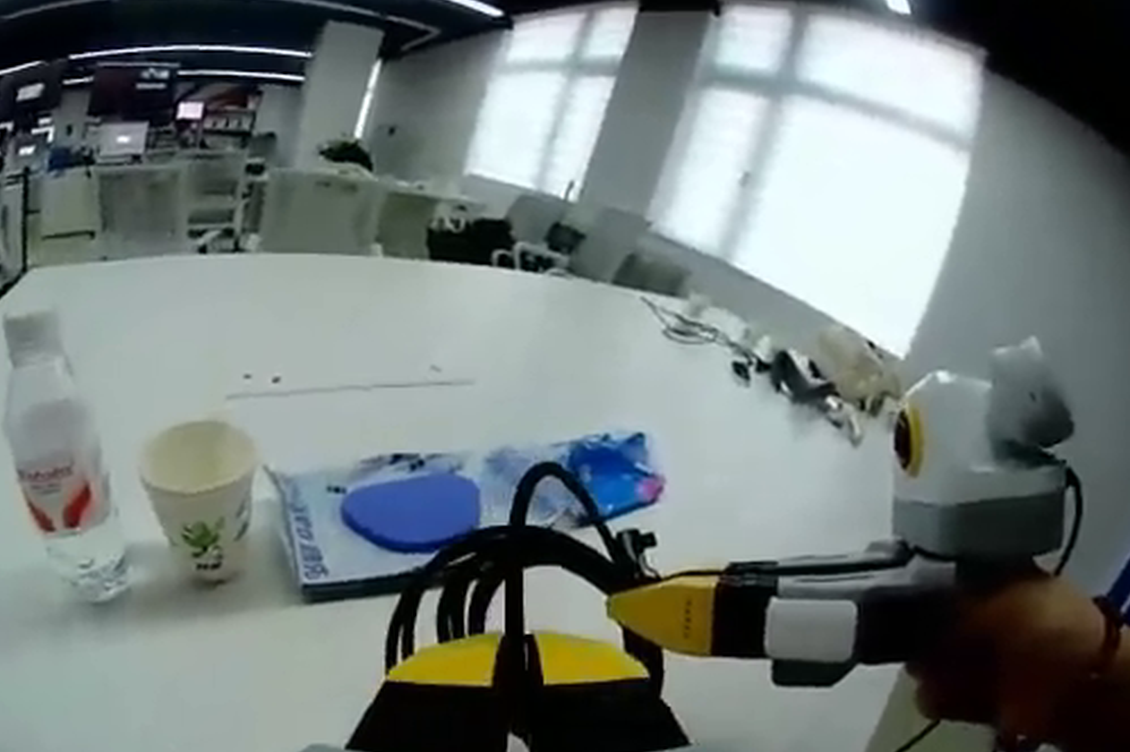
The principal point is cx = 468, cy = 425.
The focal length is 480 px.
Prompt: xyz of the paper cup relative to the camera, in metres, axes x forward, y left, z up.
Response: (0.250, 0.185, -0.022)

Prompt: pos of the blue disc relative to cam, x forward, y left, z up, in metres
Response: (0.347, 0.064, -0.060)

